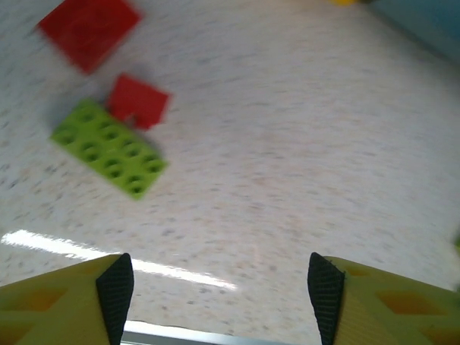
1. how far do the fingers have to go forward to get to the small red brick near (137, 100)
Give it in centimeters.
9.7
2. Is the lime green brick near (109, 150) within a radius of 20 centimeters around the gripper fingertips? True or false?
true
3. alignment move for the small red brick near (137, 100)? Give it in centimeters. Count right and up as positive.
(-4.8, 2.8)
